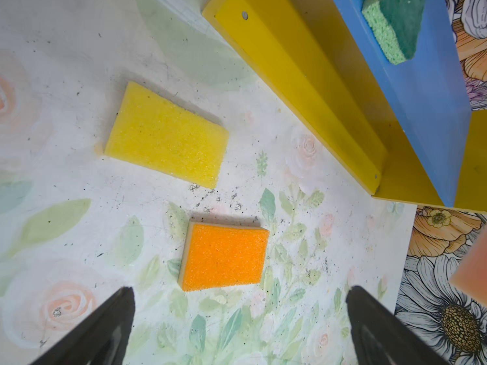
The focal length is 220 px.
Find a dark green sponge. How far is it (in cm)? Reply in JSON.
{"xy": [393, 6], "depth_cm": 18.6}
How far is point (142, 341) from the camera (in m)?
0.24
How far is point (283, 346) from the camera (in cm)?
37.2
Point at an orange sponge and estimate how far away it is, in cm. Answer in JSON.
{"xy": [224, 251], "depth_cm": 26.9}
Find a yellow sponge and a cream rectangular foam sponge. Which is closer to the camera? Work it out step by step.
Yellow sponge: pixel (164, 139), depth: about 22.1 cm
Cream rectangular foam sponge: pixel (484, 274), depth: about 15.1 cm
Depths: 15.1 < 22.1
Answer: cream rectangular foam sponge
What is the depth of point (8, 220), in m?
0.17
